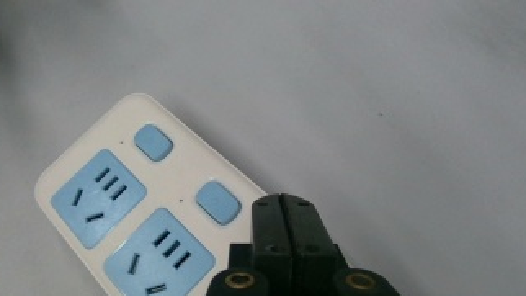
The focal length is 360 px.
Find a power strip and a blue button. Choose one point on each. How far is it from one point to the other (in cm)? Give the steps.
Power strip: at (146, 198), depth ~ 14.7 cm
Blue button: at (218, 201), depth ~ 13.9 cm
Gap in the image plane ~ 3.0 cm
Depth gap = 14.7 - 13.9 = 0.8 cm
Distance = sqrt(gap in the image plane**2 + depth gap**2) = sqrt(3.0**2 + 0.8**2) = 3.1 cm
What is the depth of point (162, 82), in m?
0.20
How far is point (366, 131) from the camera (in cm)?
17.0
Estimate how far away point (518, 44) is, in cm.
17.0
